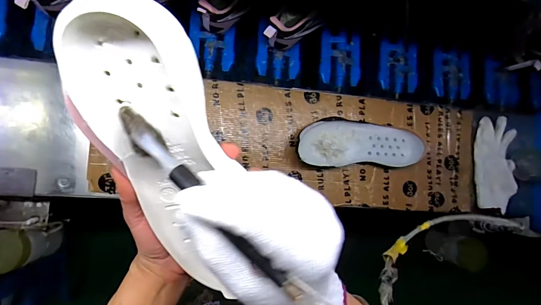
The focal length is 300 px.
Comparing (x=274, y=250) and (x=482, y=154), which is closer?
(x=274, y=250)

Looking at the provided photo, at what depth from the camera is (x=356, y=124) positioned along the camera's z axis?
1.973 ft

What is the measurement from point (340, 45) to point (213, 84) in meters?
0.288

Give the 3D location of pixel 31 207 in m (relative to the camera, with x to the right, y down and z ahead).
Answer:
(-0.447, 0.102, 0.567)

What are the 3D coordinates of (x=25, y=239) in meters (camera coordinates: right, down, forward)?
(-0.432, 0.153, 0.533)

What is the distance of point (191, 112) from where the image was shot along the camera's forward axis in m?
0.210

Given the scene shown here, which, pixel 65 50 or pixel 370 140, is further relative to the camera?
pixel 370 140

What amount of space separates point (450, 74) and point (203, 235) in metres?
0.709

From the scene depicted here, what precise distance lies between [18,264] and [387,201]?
69.5 centimetres

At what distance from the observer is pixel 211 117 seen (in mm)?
582

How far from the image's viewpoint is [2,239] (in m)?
0.515

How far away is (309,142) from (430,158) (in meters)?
0.279

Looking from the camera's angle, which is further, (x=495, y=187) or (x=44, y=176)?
(x=495, y=187)

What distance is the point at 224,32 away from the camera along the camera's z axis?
0.599 metres

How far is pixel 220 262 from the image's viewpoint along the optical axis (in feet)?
0.606

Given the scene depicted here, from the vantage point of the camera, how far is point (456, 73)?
0.681m

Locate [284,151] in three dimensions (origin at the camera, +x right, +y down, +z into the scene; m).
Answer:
(0.027, -0.001, 0.602)

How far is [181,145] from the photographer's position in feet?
0.751

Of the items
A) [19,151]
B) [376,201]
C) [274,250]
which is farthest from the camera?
[376,201]

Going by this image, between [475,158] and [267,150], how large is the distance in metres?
0.461

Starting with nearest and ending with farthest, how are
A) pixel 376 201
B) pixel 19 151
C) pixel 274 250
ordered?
pixel 274 250 → pixel 19 151 → pixel 376 201

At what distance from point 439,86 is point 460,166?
0.608 feet

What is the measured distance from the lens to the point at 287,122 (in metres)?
0.595
